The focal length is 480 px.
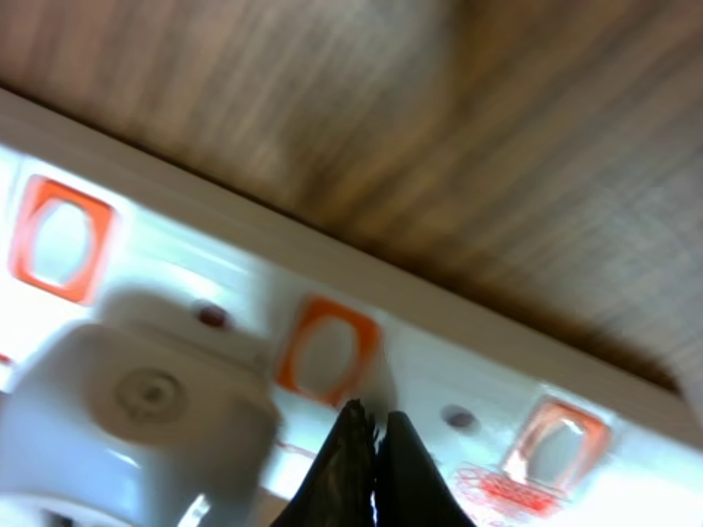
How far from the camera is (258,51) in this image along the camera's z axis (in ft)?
0.29

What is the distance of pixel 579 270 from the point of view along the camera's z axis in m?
0.10

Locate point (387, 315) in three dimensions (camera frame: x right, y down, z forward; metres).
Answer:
(0.007, 0.010, 0.092)

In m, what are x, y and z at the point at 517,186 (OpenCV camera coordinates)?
(0.033, -0.015, 0.093)

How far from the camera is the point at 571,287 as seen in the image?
0.10 m

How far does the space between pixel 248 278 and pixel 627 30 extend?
0.08m

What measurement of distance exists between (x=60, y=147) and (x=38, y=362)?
0.04 meters

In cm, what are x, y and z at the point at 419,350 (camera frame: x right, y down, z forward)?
(1.4, 1.7, 9.3)

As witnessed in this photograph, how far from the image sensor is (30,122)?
0.10 metres

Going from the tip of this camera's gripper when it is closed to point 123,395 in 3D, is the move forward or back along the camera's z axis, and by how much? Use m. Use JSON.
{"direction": "back", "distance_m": 0.018}

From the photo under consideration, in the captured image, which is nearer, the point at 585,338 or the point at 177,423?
the point at 177,423

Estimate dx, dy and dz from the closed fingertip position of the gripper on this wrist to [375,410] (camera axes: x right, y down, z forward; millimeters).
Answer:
(-1, -4, 4)

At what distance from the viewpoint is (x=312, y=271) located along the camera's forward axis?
0.09m

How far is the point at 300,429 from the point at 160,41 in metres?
0.08

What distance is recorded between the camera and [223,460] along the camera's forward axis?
0.255 ft

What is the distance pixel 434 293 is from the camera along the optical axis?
0.340 ft

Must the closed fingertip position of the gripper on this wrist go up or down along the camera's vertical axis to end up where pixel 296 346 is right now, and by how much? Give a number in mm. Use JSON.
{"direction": "up", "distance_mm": 18}

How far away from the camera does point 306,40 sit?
0.09 meters

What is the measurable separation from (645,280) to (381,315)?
0.194 feet

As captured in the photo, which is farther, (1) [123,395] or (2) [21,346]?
(2) [21,346]

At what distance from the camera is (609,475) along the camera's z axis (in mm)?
101

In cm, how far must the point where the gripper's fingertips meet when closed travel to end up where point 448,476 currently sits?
2.3

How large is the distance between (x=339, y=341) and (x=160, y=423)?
0.03m

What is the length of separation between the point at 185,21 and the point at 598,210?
0.09m

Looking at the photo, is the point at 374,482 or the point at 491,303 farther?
the point at 491,303
